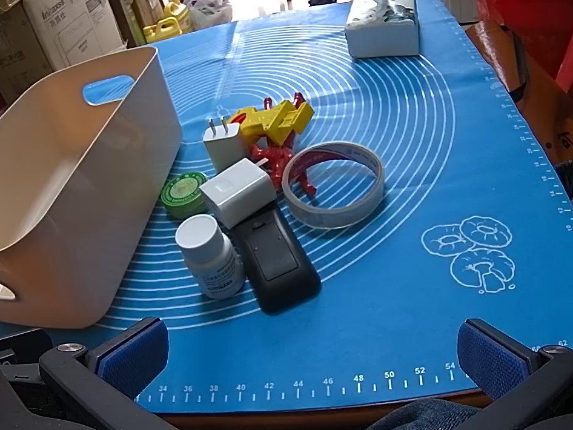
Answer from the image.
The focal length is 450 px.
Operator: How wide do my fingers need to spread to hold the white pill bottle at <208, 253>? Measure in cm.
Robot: 3.6
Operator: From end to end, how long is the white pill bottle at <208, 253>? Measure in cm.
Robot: 6.8
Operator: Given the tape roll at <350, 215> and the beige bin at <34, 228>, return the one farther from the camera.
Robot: tape roll
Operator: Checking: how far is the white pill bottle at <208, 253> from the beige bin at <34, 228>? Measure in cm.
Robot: 12.3
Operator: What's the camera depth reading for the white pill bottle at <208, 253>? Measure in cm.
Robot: 30.6
